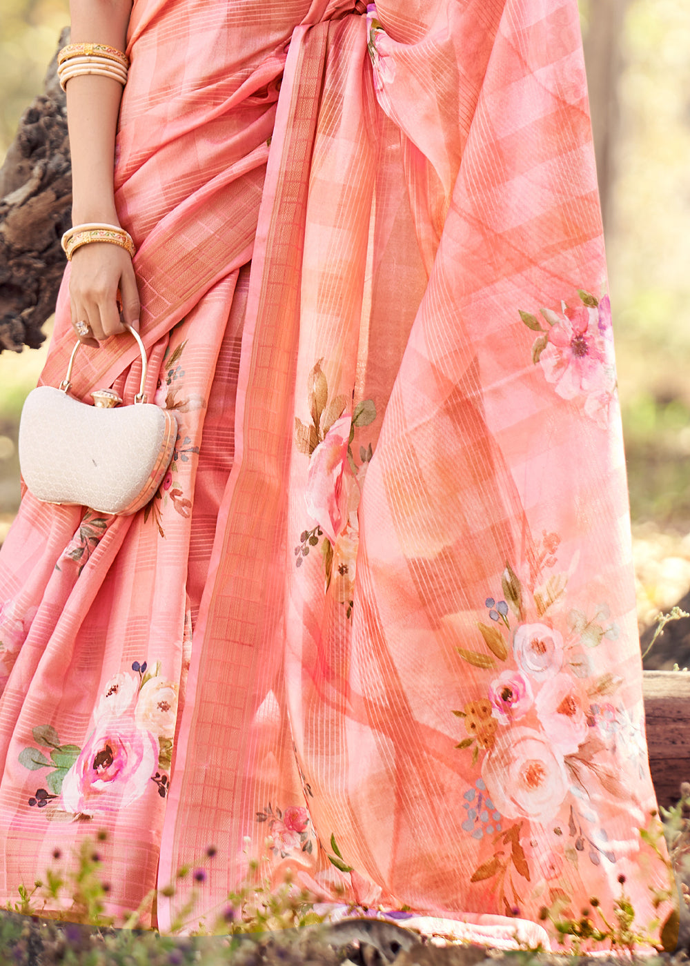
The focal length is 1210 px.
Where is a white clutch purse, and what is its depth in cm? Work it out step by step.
Position in the image: (94, 446)
Endpoints: (18, 439), (171, 455)
Size in pixels = sqrt((171 - 18)^2 + (455 - 439)^2) = 154 px
Actual size: about 16.0 cm
Distance = focal length * actual size / size in pixels = 1210 * 16.0 / 154 = 125.7 cm
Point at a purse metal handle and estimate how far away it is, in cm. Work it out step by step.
Position in the image: (143, 366)
Endpoints: (67, 370), (148, 362)
Size in pixels = sqrt((148 - 67)^2 + (370 - 362)^2) = 81 px
Actual size: about 8.9 cm
Distance = focal length * actual size / size in pixels = 1210 * 8.9 / 81 = 133.0 cm
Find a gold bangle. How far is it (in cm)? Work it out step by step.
Position in the image: (99, 237)
Endpoints: (64, 243), (130, 238)
Size in pixels = sqrt((130 - 64)^2 + (243 - 238)^2) = 66 px
Actual size: about 7.2 cm
Distance = focal length * actual size / size in pixels = 1210 * 7.2 / 66 = 132.0 cm
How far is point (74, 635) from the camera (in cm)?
127.8
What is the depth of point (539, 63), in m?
1.202
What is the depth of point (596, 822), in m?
1.103
